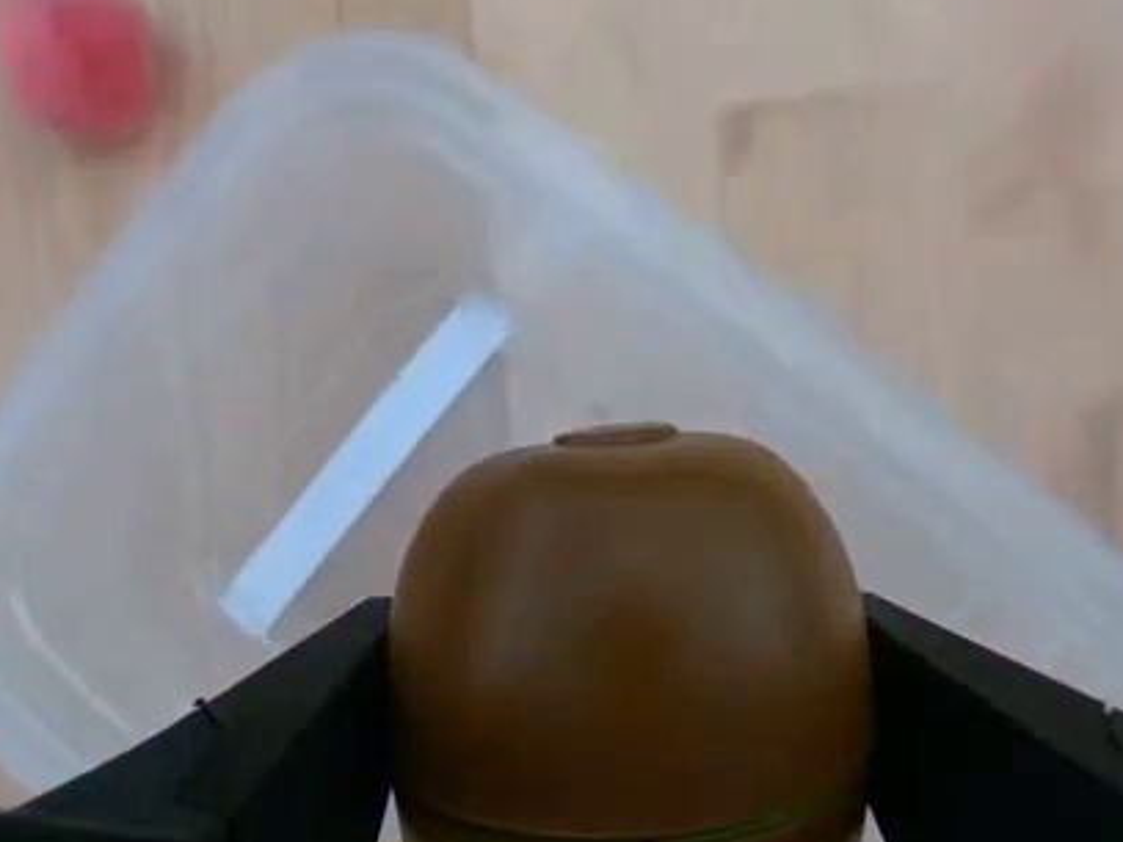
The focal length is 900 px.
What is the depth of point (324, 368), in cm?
18.2
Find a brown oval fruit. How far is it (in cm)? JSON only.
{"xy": [633, 652], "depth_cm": 7.8}
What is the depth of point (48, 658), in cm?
18.5
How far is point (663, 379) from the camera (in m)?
0.177
